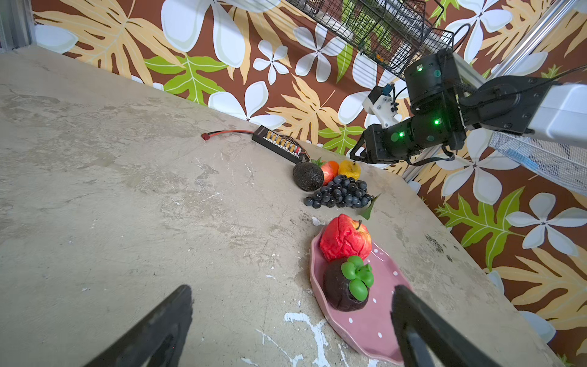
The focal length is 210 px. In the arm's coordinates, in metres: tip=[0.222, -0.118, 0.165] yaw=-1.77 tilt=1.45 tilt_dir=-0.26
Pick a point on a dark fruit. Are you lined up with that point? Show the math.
Dark fruit: at (308, 175)
Going straight down, the gripper lands: below the picture
Gap right in the picture ≈ 0.092 m
Gap up in the picture ≈ 0.310 m
Picture right, in the arm's axes = (cos(yaw), sin(yaw)) = (cos(-1.77), sin(-1.77)) = (-0.198, -0.980)
Picture up, in the arm's axes = (-sin(yaw), cos(yaw)) = (0.980, -0.198)
Move = gap right · picture right + gap up · picture up = 0.092 · (-0.198, -0.980) + 0.310 · (0.980, -0.198) = (0.286, -0.152) m
Goal = tip + move = (0.222, -0.118) + (0.286, -0.152) = (0.508, -0.270) m
Length of the move = √(0.286² + (-0.152)²) = 0.324 m
Lined up (within 0.02 m)? 0.324 ≥ 0.02, so no
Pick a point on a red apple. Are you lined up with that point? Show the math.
Red apple: at (345, 241)
Going straight down, the gripper lands: below the picture
Gap right in the picture ≈ 0.130 m
Gap up in the picture ≈ 0.148 m
Picture right, in the arm's axes = (cos(yaw), sin(yaw)) = (cos(-1.77), sin(-1.77)) = (-0.198, -0.980)
Picture up, in the arm's axes = (-sin(yaw), cos(yaw)) = (0.980, -0.198)
Move = gap right · picture right + gap up · picture up = 0.130 · (-0.198, -0.980) + 0.148 · (0.980, -0.198) = (0.119, -0.157) m
Goal = tip + move = (0.222, -0.118) + (0.119, -0.157) = (0.341, -0.275) m
Length of the move = √(0.119² + (-0.157)²) = 0.197 m
Lined up (within 0.02 m)? 0.197 ≥ 0.02, so no
